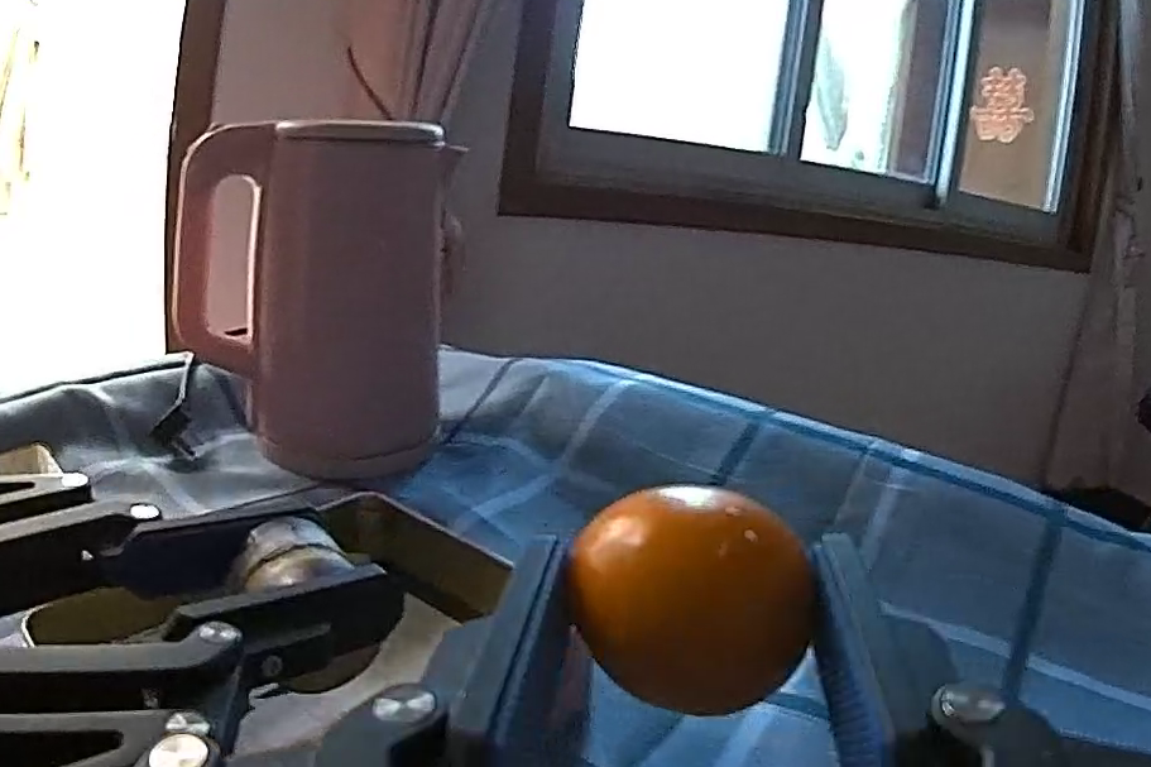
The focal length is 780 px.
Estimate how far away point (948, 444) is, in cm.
209.4
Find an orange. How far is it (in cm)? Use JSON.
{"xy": [694, 599], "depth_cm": 9.9}
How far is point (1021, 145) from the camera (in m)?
2.12
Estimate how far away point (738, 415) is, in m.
0.53
